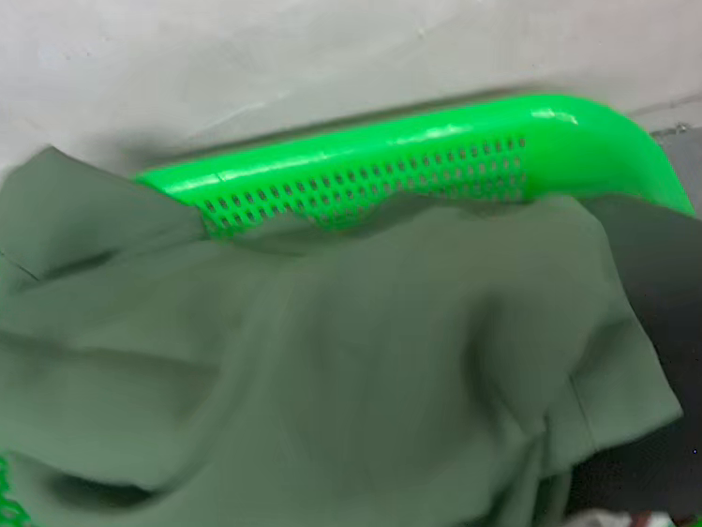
* **pixel (477, 478) depth (from camera) (centimeters):** 21.5
* **camera-to-pixel (201, 303) distance (centimeters):** 26.5
* **Distance (pixel (221, 317), pixel (378, 152)) (centimeters):** 14.3
* **pixel (221, 317) z distance from camera (centimeters):** 25.8
* **pixel (693, 89) depth (centimeters):** 45.2
* **depth at pixel (164, 112) (centimeters):** 41.2
* **deeper object, pixel (378, 152) vs pixel (164, 141):** pixel (164, 141)
* **pixel (164, 112) / pixel (693, 89) distance (centimeters):** 37.8
